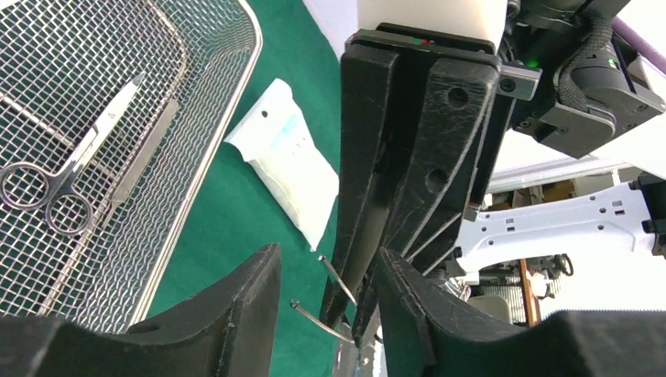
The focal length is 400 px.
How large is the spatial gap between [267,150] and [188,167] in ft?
0.40

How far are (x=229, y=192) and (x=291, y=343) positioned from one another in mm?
168

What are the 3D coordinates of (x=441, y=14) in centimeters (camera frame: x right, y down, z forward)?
(4.0, -6.4, 14.6)

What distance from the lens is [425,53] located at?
0.15 metres

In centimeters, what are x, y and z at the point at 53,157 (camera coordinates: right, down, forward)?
(-17.1, -1.9, 24.2)

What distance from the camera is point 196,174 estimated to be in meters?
0.25

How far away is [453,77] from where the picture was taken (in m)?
0.14

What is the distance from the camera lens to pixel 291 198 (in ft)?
1.38

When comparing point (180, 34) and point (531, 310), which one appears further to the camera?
point (531, 310)

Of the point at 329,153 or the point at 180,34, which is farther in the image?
the point at 329,153

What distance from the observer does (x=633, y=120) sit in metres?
0.24

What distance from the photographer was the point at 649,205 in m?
0.39

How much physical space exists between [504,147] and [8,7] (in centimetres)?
78.4

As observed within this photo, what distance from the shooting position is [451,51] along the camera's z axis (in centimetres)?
14.7

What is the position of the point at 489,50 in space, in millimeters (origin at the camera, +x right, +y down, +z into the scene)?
(58, -51, 148)

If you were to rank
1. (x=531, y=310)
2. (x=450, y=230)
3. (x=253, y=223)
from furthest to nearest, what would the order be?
(x=531, y=310)
(x=253, y=223)
(x=450, y=230)

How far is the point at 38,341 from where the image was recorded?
0.104 ft

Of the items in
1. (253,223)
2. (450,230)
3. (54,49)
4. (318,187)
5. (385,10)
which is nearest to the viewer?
(385,10)

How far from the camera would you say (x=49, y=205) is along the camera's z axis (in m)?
0.23

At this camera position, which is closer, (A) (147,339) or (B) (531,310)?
(A) (147,339)

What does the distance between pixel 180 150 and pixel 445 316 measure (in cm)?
25.9

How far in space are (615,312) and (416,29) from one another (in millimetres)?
142

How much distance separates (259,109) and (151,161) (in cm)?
12.9
